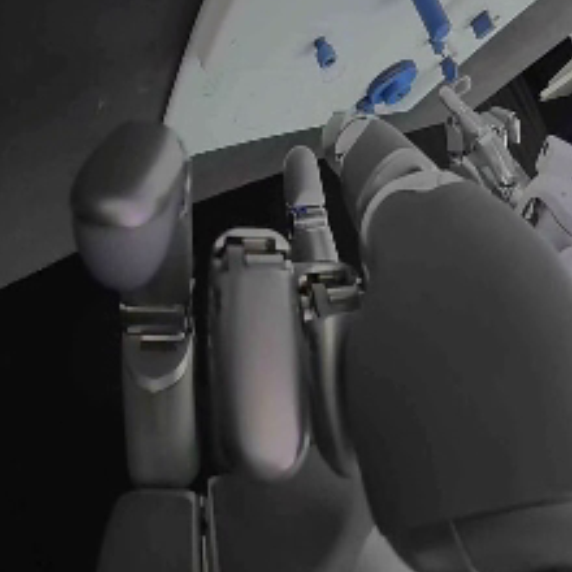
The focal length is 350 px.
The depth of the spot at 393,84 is 33 centimetres.
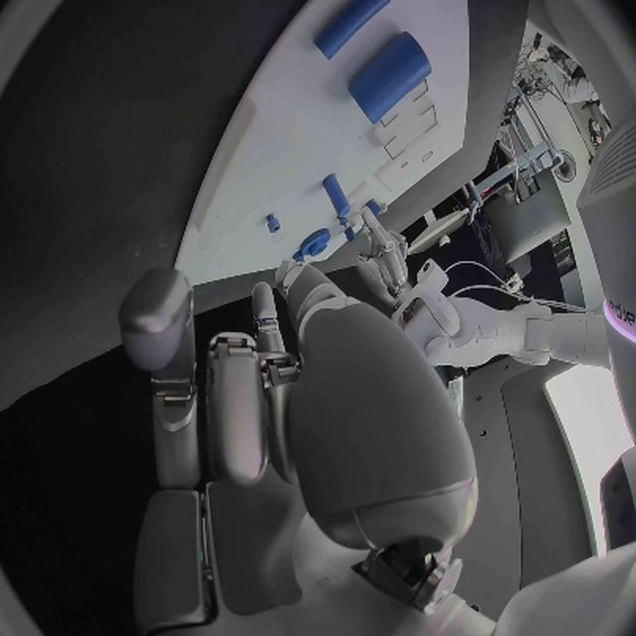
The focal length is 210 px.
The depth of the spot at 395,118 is 17 centimetres.
